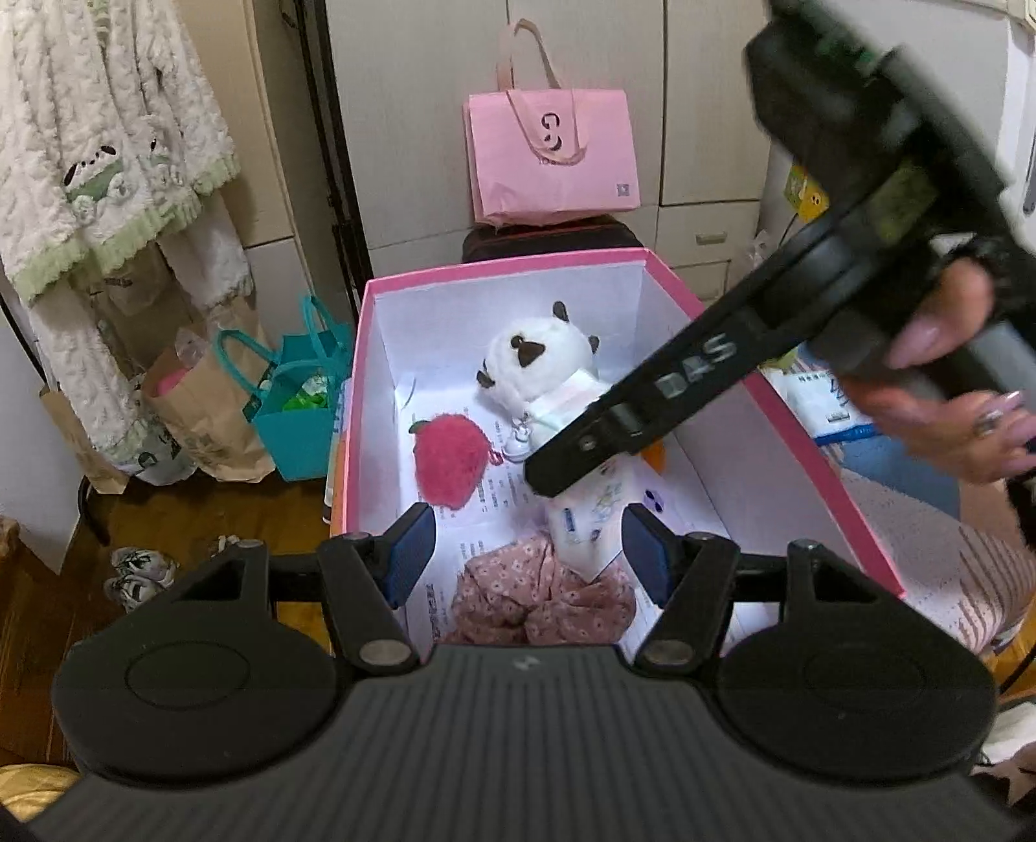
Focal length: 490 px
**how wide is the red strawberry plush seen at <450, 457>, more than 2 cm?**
yes

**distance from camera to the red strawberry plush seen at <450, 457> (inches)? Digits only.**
11.0

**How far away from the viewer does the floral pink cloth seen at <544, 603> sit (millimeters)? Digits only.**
197

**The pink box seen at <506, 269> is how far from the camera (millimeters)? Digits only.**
323

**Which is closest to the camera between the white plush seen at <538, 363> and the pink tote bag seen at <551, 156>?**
white plush

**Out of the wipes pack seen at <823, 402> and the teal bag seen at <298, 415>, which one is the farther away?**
teal bag

